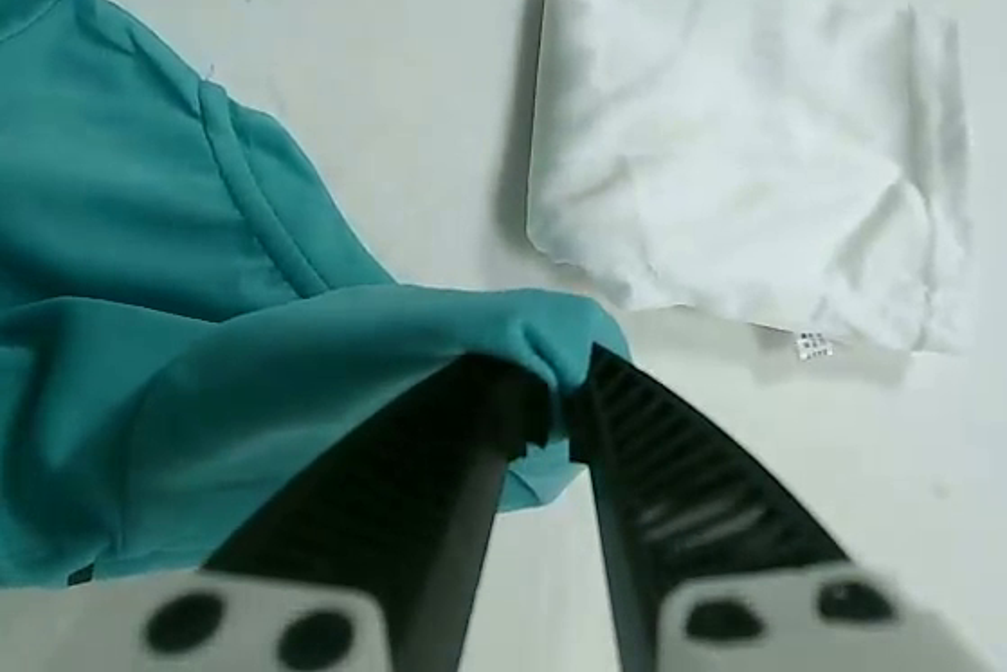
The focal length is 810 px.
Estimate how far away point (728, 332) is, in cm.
27.2
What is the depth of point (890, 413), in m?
0.281
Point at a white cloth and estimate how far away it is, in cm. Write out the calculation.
Location: (750, 150)
Edges: (535, 114), (966, 179)
Size in the image = sqrt((966 - 535)**2 + (179 - 114)**2) = 436 px
Physical size ~ 15.5 cm
Distance from the camera = focal length * physical size / size in the image = 810 * 15.5 / 436 = 28.8 cm
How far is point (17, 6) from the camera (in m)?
0.234
